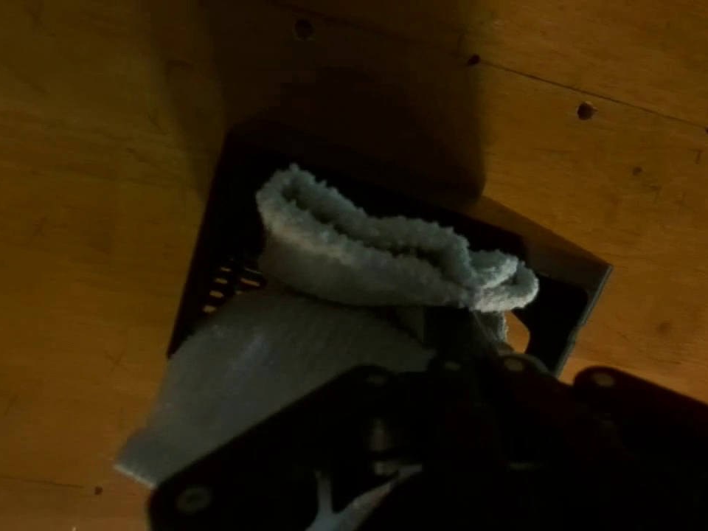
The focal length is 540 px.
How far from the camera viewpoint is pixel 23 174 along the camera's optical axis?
0.922 ft

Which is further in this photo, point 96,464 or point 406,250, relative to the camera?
point 96,464

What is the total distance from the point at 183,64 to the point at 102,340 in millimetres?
162

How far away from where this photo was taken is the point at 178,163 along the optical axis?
285mm

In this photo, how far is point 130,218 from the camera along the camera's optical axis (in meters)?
0.293

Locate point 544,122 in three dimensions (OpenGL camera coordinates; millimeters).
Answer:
(103, 77, -294)

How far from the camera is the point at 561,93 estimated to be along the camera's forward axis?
290 millimetres

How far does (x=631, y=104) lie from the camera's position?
0.295 m

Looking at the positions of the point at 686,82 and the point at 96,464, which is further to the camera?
the point at 96,464

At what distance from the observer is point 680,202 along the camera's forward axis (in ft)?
1.038

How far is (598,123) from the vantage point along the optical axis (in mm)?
297

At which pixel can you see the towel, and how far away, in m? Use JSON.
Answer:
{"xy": [291, 346], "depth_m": 0.162}

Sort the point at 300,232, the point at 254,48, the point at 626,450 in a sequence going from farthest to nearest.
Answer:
the point at 254,48 > the point at 300,232 > the point at 626,450

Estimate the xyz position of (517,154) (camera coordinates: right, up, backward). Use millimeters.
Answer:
(90, 61, -298)

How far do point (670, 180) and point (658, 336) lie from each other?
0.101 meters

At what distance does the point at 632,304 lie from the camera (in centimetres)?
33.6

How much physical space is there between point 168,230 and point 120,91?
0.074m

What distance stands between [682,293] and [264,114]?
0.274m
